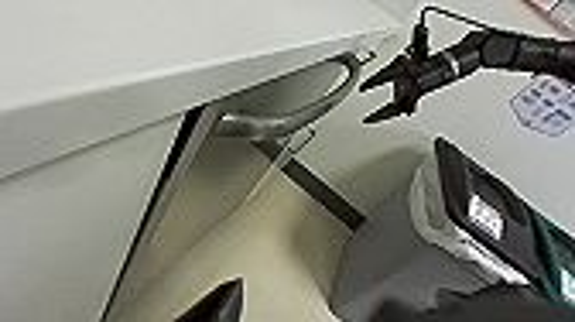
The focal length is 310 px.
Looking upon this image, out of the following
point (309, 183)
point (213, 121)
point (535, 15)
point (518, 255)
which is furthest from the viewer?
point (309, 183)

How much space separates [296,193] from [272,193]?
0.494 ft

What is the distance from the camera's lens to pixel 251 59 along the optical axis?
263 millimetres

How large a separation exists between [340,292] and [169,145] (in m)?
1.10

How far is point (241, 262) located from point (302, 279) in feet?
0.89

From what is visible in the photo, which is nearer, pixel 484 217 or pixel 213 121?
pixel 213 121

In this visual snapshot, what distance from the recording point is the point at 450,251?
2.693 ft

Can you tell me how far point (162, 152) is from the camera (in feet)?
1.01

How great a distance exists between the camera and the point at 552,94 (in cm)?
108.2

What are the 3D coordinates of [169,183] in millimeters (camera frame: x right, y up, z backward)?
(-142, -27, -375)

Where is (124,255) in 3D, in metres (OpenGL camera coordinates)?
(-0.236, -0.138, -0.453)

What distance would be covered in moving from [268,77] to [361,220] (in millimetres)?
1383

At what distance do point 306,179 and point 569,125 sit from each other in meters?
1.06

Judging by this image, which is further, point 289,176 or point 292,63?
point 289,176

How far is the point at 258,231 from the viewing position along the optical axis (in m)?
1.30

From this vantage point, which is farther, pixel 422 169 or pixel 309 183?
pixel 309 183

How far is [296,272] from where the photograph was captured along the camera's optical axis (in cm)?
125.7

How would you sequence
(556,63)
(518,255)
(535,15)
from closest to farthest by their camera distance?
(556,63) < (518,255) < (535,15)

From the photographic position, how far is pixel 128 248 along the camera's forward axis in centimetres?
44.0

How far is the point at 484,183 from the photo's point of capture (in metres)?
1.14

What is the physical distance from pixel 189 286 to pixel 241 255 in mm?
230

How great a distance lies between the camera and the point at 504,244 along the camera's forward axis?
797mm

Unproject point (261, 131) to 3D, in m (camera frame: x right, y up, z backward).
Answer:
(-0.029, 0.033, -0.358)
